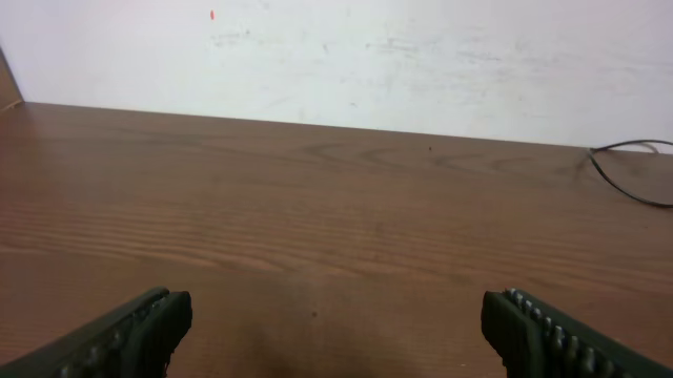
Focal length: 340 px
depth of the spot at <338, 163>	49.7 centimetres
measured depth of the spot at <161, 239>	33.9 centimetres
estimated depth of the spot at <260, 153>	50.2 centimetres
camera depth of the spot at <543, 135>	60.9 centimetres
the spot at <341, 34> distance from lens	52.4 centimetres
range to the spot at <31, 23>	52.0 centimetres
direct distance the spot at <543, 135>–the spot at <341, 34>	40.0 centimetres
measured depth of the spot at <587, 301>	31.7 centimetres
